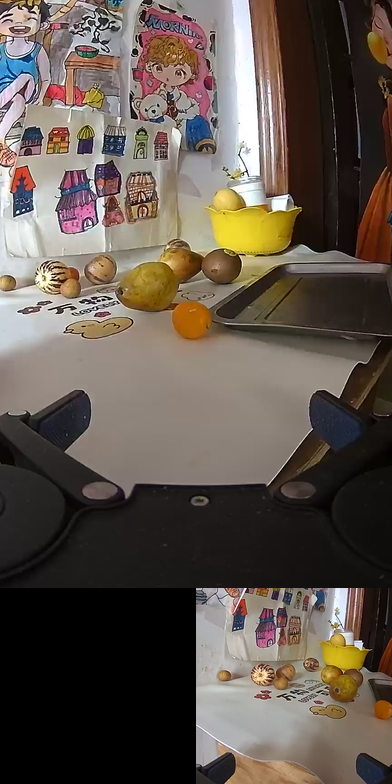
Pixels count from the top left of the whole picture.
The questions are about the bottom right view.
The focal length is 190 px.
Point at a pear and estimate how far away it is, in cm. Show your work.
Location: (343, 688)
Edges: (340, 702), (346, 674)
Size in pixels = sqrt((346 - 340)^2 + (702 - 674)^2) = 29 px
Real size: about 5.5 cm
Distance from the camera = focal length * real size / size in pixels = 190 * 5.5 / 29 = 36.0 cm
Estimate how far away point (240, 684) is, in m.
0.404
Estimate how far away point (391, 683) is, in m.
0.566
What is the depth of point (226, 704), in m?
0.298
